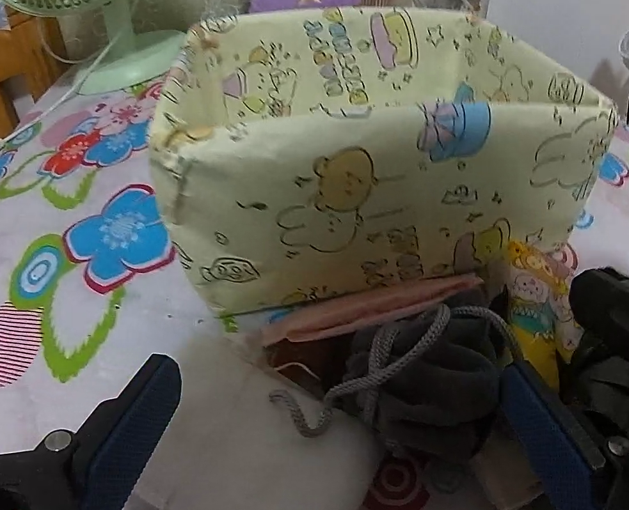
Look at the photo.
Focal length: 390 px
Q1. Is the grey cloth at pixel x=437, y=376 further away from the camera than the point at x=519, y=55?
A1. no

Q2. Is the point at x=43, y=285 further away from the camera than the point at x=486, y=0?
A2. no

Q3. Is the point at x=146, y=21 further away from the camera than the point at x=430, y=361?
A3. yes

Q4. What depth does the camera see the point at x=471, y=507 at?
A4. Roughly 12.0 centimeters from the viewpoint.

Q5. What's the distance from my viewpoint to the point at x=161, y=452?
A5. Around 10.7 centimeters.

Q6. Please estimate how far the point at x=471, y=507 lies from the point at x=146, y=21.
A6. Approximately 65.6 centimeters.

